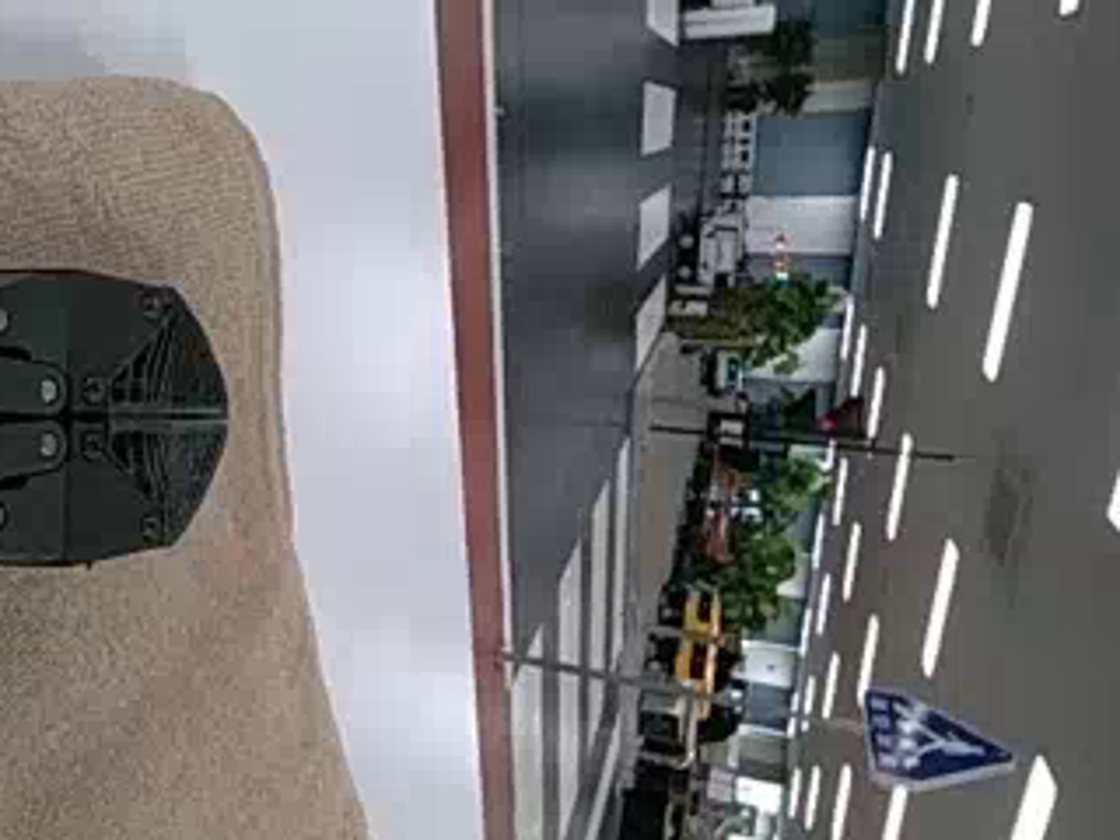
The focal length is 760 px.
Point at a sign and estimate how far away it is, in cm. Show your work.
Location: (929, 754)
Opposite edges: (866, 740), (988, 740)
Size in the image = 988 - 866 = 122 px
Actual size ≈ 44.0 cm
Depth = focal length * actual size / size in the image = 760 * 44.0 / 122 = 274.1 cm
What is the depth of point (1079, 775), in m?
3.666
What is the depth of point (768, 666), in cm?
1228.6
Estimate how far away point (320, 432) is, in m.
0.337
